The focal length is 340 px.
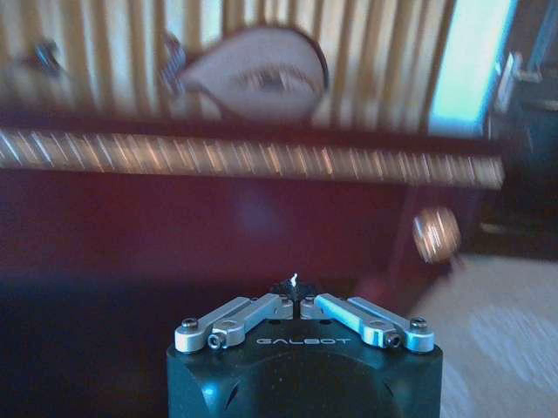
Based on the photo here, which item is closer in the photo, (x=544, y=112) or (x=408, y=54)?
(x=544, y=112)

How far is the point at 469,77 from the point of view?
1775 millimetres

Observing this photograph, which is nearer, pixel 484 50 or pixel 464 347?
pixel 464 347

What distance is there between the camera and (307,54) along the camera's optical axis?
172.7 centimetres

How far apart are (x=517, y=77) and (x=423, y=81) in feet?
3.097

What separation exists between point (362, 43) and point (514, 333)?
1935 millimetres

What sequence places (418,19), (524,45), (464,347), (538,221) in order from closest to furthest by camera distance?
(464,347)
(524,45)
(538,221)
(418,19)

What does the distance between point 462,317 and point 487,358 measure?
0.692 feet

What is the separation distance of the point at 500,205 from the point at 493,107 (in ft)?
1.667

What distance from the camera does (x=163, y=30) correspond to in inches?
81.69

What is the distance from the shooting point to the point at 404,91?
2466 millimetres

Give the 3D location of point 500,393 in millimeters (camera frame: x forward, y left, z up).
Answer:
(1024, -682, -553)

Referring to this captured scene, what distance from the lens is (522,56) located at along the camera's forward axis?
1520 millimetres

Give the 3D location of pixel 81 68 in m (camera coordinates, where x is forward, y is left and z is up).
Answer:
(2.091, 1.202, 0.885)

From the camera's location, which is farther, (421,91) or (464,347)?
(421,91)

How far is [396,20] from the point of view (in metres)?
2.279

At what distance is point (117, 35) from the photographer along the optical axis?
2054 millimetres

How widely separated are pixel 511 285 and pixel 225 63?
5.709 feet

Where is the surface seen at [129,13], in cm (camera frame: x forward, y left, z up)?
(202.0, 87.4, 118.4)

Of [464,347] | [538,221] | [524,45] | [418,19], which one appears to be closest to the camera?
[464,347]

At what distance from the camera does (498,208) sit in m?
1.767

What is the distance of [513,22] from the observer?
58.79 inches

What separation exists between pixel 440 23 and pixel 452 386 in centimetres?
228.4
